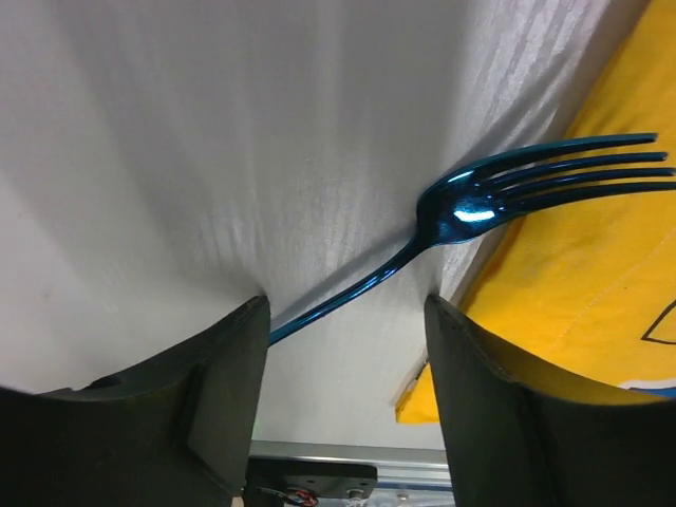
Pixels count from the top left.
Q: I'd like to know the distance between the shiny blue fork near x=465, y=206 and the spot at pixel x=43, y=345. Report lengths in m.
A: 0.185 m
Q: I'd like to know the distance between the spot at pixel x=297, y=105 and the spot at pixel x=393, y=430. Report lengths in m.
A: 0.212 m
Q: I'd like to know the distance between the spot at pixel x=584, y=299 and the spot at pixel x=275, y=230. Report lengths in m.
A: 0.103 m
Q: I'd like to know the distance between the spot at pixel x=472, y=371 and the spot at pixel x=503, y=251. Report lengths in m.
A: 0.045 m
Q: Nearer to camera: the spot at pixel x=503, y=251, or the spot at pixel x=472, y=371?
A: the spot at pixel x=472, y=371
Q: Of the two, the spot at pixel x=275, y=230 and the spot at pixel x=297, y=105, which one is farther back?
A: the spot at pixel x=275, y=230
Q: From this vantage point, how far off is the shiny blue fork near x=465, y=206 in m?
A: 0.108 m
